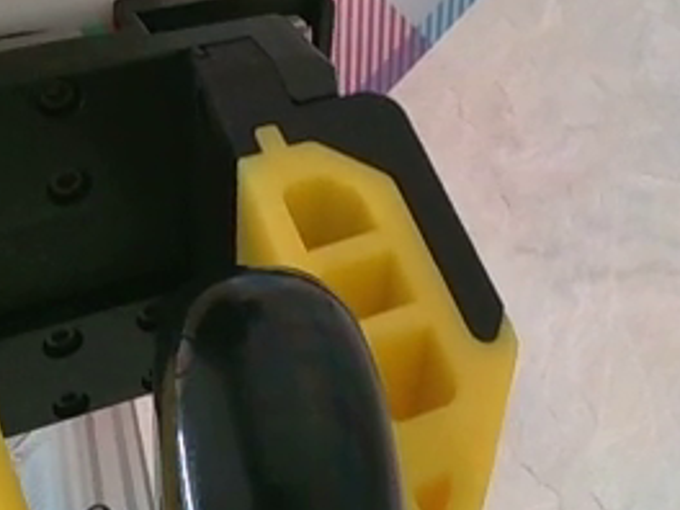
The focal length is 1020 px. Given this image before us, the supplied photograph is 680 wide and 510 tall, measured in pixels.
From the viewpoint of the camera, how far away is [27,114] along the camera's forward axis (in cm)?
13.3

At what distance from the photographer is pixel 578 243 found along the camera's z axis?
536mm

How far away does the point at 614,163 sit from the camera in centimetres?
55.0

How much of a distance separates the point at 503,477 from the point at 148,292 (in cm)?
35.9

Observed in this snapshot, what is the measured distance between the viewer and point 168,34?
0.141 metres

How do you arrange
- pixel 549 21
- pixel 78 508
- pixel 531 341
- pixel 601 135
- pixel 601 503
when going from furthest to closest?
pixel 78 508, pixel 549 21, pixel 601 135, pixel 531 341, pixel 601 503

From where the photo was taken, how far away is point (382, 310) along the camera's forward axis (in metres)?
0.129

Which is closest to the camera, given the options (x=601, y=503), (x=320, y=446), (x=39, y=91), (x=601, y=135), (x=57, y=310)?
(x=320, y=446)

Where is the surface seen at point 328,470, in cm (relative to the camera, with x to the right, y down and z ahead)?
(-0.1, 1.7, 7.9)

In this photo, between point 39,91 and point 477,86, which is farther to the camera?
point 477,86

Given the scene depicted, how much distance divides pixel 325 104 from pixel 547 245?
1.408 feet

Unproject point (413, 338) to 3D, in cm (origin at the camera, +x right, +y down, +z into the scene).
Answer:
(0.9, 1.0, 12.3)

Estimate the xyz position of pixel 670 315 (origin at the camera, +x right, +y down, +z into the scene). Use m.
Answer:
(0.150, 0.027, 0.473)

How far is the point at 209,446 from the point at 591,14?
600 millimetres

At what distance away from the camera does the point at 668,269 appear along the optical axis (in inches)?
19.22

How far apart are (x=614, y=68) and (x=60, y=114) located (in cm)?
50.4

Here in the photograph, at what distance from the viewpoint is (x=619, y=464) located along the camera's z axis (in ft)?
1.476

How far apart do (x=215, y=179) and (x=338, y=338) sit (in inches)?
2.29

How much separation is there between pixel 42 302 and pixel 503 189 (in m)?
0.471

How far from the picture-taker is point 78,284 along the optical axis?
15.5cm

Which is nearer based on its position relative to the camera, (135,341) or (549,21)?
(135,341)

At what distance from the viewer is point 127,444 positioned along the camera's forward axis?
0.738 meters

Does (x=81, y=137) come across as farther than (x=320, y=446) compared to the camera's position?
Yes
